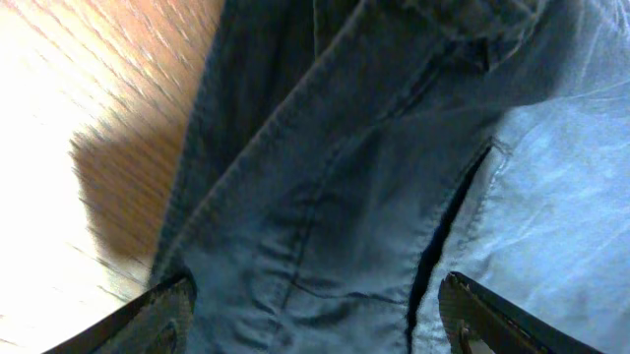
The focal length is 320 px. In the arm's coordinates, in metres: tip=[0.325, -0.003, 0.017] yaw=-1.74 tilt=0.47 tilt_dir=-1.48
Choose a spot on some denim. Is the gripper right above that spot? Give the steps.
Denim: pixel (379, 103)
Going straight down, the gripper lands at: (283, 248)
Gap right in the picture: about 0.036 m
Gap up in the picture: about 0.051 m
Picture right, in the arm's axes = (cos(yaw), sin(yaw)) = (cos(-1.74), sin(-1.74)) = (-0.168, -0.986)
Picture up, in the arm's axes = (-sin(yaw), cos(yaw)) = (0.986, -0.168)
Move = gap right * picture right + gap up * picture up = 0.036 * (-0.168, -0.986) + 0.051 * (0.986, -0.168) = (0.044, -0.044) m
New position = tip + move = (0.325, -0.003) + (0.044, -0.044) = (0.369, -0.047) m
Distance to move = sqrt(0.044^2 + (-0.044)^2) = 0.062 m
Lined up (within 0.02 m)? 0.062 >= 0.02, so no
